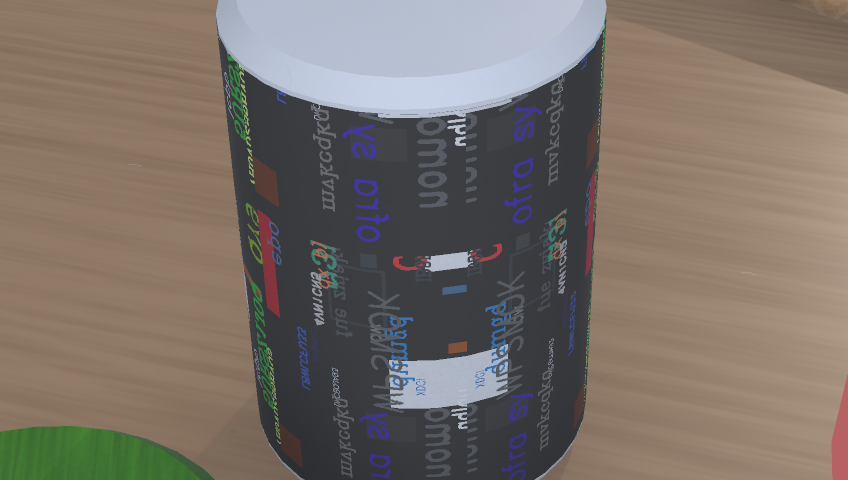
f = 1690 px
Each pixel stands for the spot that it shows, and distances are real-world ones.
What is the distance between pixel (554, 205) and pixel (458, 424), measured point to point? Round it.
=> around 0.05 m
Please compute the straight-line distance between pixel (295, 312) and pixel (305, 194). Round it.
=> around 0.03 m
please estimate depth for pixel (305, 194)
Round it.
=> around 0.31 m
From where the camera stands, is pixel (359, 261) or pixel (608, 109) closer?
=> pixel (359, 261)
